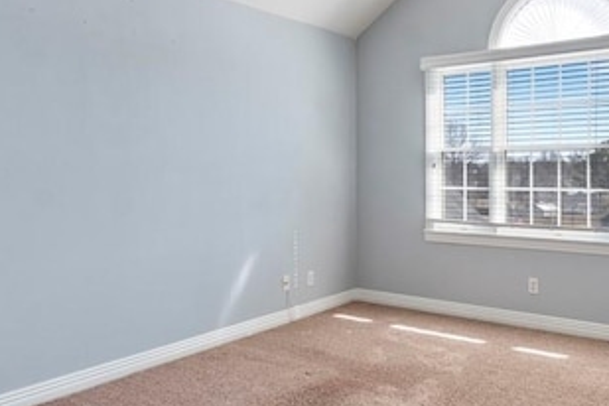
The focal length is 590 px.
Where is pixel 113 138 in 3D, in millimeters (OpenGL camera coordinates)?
(-1151, 397, -3707)

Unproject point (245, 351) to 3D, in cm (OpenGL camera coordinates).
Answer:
(-39, -102, -420)

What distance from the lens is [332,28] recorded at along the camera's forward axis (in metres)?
5.21

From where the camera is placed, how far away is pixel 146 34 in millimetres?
3848

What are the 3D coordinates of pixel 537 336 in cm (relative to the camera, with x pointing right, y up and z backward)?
(175, -100, -435)

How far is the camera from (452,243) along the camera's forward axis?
195 inches

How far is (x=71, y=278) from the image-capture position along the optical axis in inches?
140

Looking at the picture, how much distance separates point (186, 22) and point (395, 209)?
2.43 m

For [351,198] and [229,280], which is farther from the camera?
[351,198]

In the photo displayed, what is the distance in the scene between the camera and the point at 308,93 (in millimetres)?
5049

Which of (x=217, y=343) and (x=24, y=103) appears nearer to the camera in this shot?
(x=24, y=103)

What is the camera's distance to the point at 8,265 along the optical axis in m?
3.28

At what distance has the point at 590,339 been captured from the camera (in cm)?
421

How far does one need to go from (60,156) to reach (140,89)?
0.68 m

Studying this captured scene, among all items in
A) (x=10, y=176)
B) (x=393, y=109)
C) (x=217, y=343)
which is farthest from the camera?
(x=393, y=109)

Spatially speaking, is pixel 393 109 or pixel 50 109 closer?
pixel 50 109

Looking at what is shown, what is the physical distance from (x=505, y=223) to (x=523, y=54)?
136 centimetres

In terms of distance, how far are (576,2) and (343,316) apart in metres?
3.11

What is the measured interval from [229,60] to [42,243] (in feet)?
6.00

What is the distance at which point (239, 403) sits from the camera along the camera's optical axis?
3.32 m

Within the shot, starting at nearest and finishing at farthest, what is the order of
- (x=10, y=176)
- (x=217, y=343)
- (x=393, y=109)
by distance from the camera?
(x=10, y=176) → (x=217, y=343) → (x=393, y=109)

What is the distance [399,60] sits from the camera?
5.22m

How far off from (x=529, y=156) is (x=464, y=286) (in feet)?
3.99
